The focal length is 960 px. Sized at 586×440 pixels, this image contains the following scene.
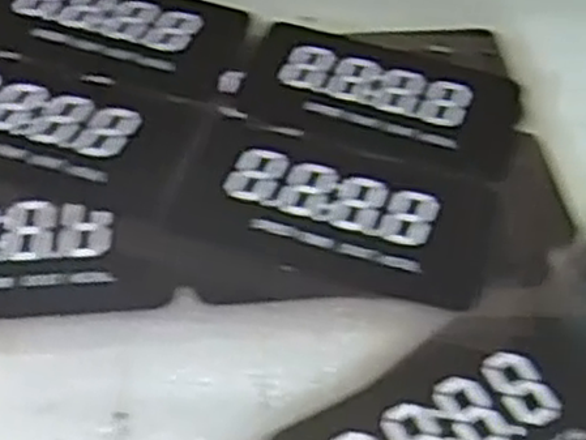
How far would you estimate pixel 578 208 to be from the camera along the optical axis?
13.59 inches

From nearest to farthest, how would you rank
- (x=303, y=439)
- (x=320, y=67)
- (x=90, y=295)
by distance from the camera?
(x=303, y=439) → (x=90, y=295) → (x=320, y=67)

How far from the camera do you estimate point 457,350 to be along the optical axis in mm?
304

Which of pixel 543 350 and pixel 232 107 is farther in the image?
pixel 232 107

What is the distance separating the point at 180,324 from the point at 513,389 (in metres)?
0.107

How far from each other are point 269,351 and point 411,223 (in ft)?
0.235

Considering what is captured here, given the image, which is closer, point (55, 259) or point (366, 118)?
point (55, 259)

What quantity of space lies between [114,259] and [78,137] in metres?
0.057

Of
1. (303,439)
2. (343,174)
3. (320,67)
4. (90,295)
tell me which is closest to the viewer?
(303,439)

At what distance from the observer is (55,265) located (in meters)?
0.322

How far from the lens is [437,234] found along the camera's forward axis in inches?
13.22

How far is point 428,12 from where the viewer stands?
41.2 centimetres

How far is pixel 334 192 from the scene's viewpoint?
1.136 feet

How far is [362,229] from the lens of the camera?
0.338 metres

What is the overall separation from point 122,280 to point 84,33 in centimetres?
12.4

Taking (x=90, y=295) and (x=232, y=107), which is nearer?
(x=90, y=295)

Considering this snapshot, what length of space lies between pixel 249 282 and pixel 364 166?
66 mm

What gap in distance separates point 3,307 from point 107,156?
2.75 inches

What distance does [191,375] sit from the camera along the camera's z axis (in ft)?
0.986

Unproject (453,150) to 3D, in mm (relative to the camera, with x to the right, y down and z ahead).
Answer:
(61, -26, 364)

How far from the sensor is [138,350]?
1.002ft

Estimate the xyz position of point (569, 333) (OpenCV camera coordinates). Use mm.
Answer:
(89, 37, 306)

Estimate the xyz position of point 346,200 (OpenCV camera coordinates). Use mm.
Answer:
(19, -7, 344)
